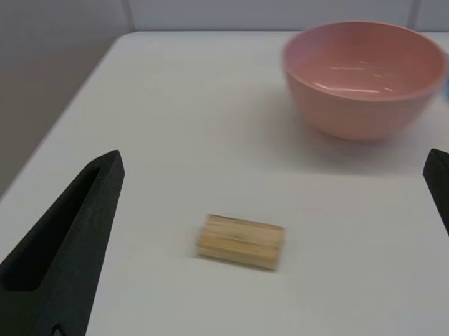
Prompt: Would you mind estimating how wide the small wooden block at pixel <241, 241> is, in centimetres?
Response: 3.3 cm

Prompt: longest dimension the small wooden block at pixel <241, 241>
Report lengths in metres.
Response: 0.060 m

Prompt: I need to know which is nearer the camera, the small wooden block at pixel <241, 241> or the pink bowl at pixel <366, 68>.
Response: The small wooden block

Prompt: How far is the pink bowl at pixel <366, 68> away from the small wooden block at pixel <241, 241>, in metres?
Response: 0.252 m

